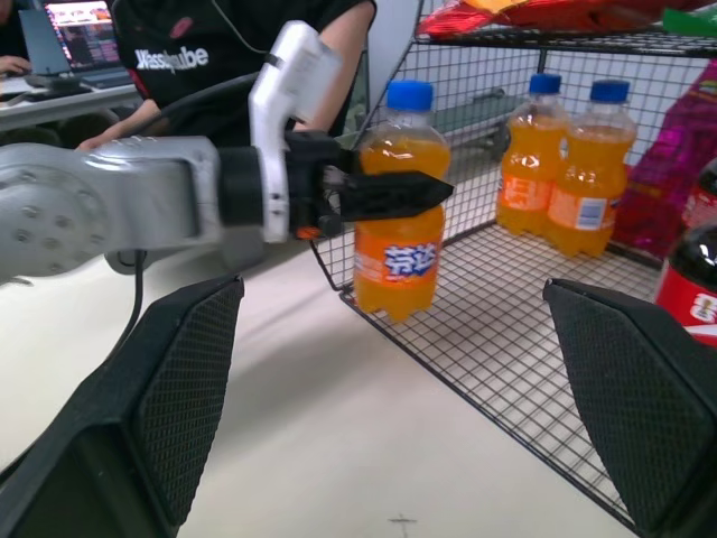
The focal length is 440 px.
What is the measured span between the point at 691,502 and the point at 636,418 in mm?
12

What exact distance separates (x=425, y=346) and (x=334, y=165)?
15.5 centimetres

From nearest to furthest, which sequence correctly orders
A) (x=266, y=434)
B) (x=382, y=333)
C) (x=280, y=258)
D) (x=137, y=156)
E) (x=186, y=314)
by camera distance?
1. (x=186, y=314)
2. (x=137, y=156)
3. (x=266, y=434)
4. (x=382, y=333)
5. (x=280, y=258)

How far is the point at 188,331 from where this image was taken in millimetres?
72

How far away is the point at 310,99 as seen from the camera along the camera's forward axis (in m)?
0.241

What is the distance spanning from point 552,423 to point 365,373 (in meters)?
0.123

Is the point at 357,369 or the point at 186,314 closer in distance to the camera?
the point at 186,314

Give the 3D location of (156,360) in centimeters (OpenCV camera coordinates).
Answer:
(-2.9, 1.3, 6.3)

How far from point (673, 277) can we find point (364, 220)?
0.178 meters

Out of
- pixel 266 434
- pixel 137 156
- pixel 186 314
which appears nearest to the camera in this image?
pixel 186 314

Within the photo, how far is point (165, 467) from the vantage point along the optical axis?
64 mm

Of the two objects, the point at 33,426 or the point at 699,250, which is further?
the point at 33,426

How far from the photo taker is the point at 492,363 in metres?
0.316

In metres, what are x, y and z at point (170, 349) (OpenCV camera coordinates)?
(-0.027, 0.012, 0.066)

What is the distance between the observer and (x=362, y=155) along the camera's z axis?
0.278 m

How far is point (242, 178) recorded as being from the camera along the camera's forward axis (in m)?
0.232

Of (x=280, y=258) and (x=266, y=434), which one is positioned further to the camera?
(x=280, y=258)

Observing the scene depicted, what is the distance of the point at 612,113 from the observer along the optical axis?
37.4 centimetres

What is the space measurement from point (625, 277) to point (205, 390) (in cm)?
42.0

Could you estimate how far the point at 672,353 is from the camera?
0.065 metres

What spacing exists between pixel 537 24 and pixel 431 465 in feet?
0.837

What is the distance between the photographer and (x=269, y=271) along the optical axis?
0.435m

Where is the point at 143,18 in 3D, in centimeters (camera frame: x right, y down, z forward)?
(-39.1, -46.4, 81.4)
